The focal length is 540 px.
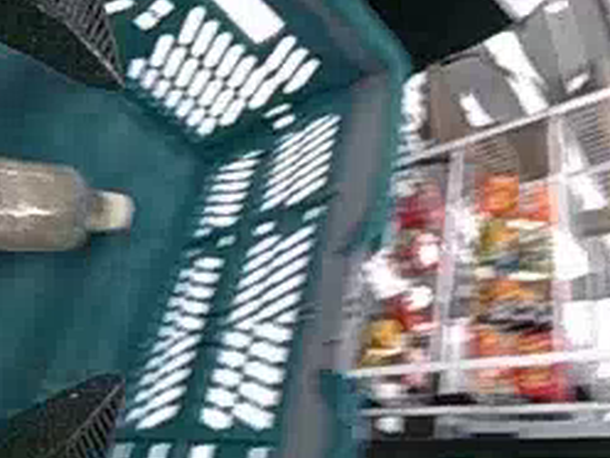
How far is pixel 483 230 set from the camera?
145.7 centimetres

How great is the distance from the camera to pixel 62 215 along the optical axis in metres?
0.398

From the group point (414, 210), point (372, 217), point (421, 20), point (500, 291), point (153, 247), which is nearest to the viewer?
point (372, 217)

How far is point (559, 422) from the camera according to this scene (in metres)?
1.571

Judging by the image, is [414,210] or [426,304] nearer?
[426,304]

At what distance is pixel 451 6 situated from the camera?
1.388 meters

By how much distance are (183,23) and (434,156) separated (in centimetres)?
138.9

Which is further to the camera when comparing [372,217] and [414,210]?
[414,210]

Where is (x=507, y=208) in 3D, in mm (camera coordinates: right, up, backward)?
(576, 59, -1478)

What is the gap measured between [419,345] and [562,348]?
52.0 centimetres

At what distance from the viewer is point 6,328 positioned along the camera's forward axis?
0.398 metres

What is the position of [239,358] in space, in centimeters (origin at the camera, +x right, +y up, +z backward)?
(-4.3, -8.7, -36.1)

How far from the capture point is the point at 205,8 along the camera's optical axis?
41.6cm

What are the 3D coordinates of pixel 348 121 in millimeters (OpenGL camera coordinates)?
(35, 84, -421)

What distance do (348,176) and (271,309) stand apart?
108 mm

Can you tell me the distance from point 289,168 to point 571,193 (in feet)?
3.549

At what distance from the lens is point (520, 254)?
1389 millimetres

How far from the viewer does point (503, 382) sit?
122.5 cm

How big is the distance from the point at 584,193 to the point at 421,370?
26.46 inches

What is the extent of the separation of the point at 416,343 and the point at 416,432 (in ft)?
1.129

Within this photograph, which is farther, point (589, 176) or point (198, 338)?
point (589, 176)

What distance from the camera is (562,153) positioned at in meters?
1.322

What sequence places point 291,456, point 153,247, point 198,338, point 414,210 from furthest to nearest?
point 414,210 → point 153,247 → point 198,338 → point 291,456
